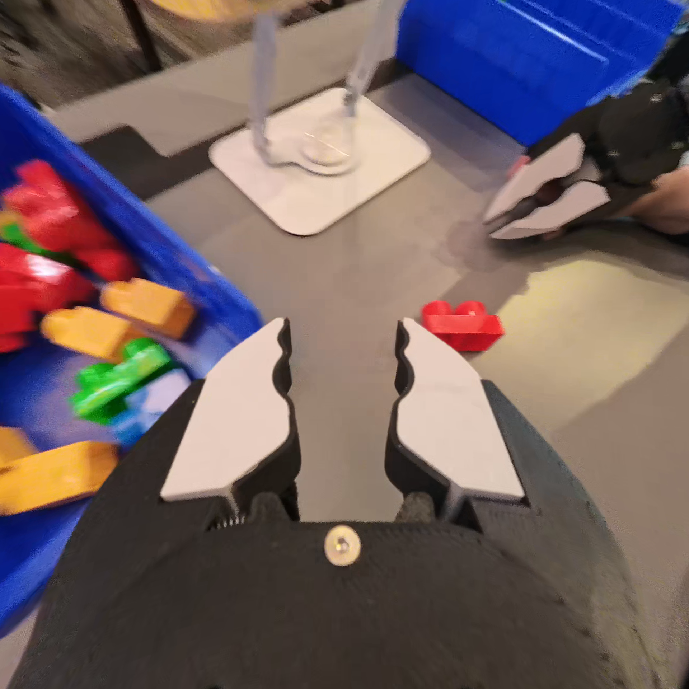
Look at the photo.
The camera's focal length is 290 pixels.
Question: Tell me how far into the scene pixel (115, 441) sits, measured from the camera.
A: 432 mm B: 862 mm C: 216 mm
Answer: C

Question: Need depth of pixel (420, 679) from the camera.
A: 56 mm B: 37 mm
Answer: B

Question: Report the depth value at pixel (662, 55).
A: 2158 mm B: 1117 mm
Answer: B

